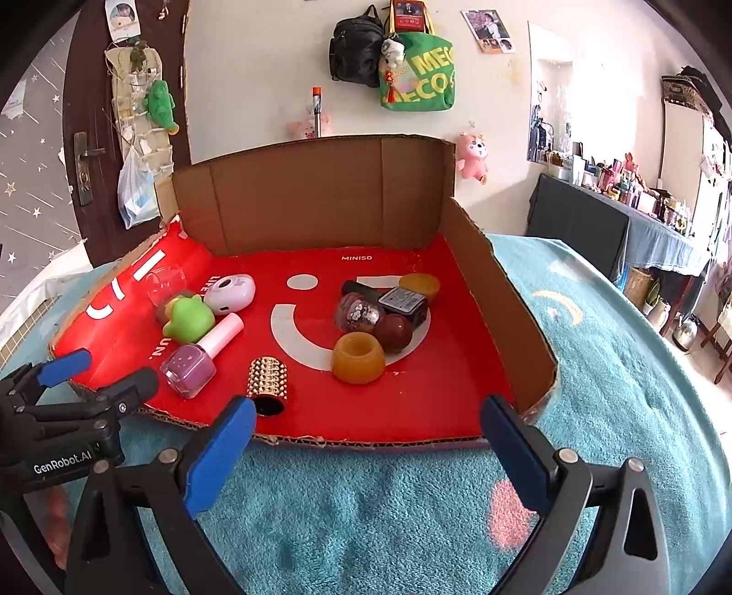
When the green toy near (187, 317) and the cardboard tray near (498, 301) are compared by camera distance, the farther is the green toy.
When point (510, 203) and the gold studded cylinder near (269, 382) are compared by camera distance, the farther is point (510, 203).
When point (237, 271) and the purple nail polish bottle near (192, 366) are compared by camera distance, the farther is point (237, 271).
When point (378, 396) and point (281, 496) are compared by camera distance, the farther is point (378, 396).
When point (317, 519) and point (428, 246) are compared by camera distance, the farther is point (428, 246).
